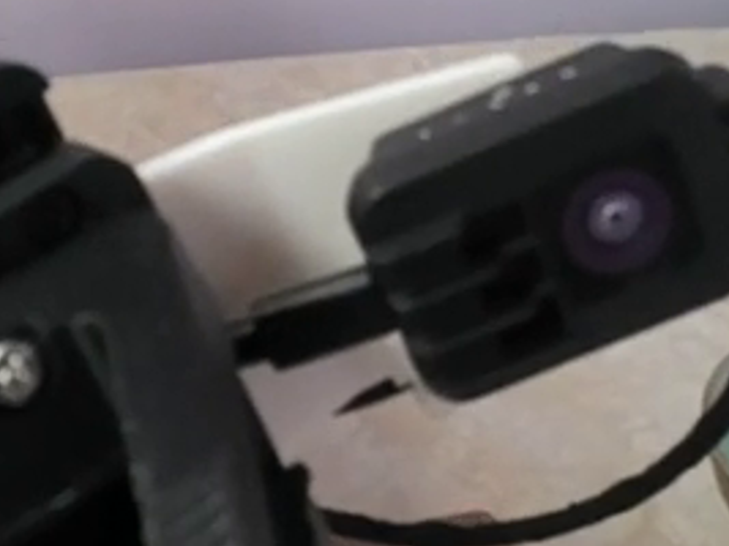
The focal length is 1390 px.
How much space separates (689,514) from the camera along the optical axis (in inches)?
21.83

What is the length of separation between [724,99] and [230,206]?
0.068 m

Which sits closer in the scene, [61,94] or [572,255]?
[572,255]

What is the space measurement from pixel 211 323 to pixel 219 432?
0.073 feet

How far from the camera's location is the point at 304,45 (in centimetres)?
89.9

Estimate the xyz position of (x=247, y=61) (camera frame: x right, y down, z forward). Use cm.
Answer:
(-7.0, -12.8, 83.5)

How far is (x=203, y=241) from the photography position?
19.2cm

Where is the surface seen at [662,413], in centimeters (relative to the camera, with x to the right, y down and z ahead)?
(12.9, 6.0, 60.0)

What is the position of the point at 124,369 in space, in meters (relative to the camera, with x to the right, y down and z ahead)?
(-0.024, 0.010, 0.137)

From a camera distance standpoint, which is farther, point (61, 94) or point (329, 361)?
point (61, 94)

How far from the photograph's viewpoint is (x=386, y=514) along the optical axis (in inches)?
21.53

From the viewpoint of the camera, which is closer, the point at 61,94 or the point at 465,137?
the point at 465,137

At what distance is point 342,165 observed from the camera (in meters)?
0.195

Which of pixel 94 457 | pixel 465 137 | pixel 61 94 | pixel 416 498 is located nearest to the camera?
pixel 94 457

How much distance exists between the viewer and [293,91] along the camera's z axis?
0.808 metres

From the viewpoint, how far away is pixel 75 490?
14.8cm

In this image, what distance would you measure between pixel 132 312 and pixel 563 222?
0.203 feet

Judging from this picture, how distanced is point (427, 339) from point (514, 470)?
0.400 m

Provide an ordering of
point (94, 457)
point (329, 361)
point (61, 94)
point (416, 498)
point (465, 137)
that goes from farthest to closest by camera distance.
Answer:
point (61, 94), point (416, 498), point (329, 361), point (465, 137), point (94, 457)

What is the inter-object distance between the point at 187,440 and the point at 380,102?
0.081 metres

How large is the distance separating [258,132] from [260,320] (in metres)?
0.027

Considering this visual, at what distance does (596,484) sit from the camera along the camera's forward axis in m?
0.565

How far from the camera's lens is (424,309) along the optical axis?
178mm
